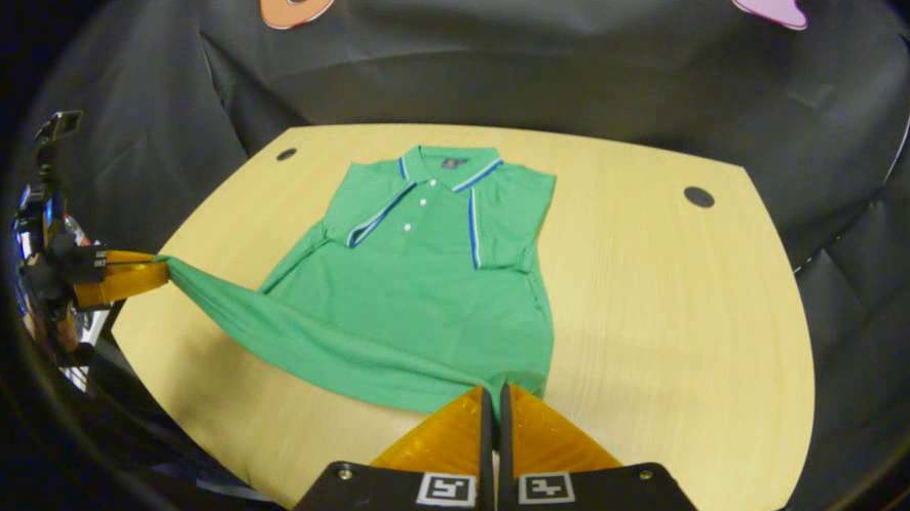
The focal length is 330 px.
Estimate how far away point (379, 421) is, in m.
0.25
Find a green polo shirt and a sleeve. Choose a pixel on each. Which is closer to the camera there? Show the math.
Green polo shirt: at (397, 312), depth ≈ 33.4 cm
Sleeve: at (507, 206), depth ≈ 44.8 cm
Comparison: 33.4 < 44.8
Closer: green polo shirt
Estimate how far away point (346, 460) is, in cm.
21.4
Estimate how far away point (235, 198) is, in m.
0.53
